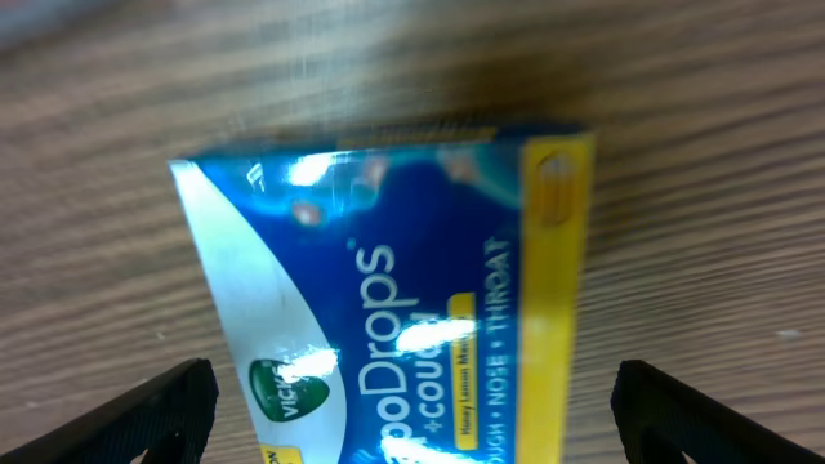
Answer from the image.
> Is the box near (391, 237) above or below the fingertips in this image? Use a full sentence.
In the image, the box near (391, 237) is above the fingertips.
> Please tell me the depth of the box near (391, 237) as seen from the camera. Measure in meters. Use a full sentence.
In this image, the depth of the box near (391, 237) is roughly 0.085 m.
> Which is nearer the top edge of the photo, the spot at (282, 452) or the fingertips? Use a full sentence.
The fingertips are closer to the top edge than the spot at (282, 452).
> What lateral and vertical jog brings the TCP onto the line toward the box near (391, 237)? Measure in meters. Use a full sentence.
Lining the jaws up with the box near (391, 237) requires a translation of 0.003 m left and 0.034 m up.
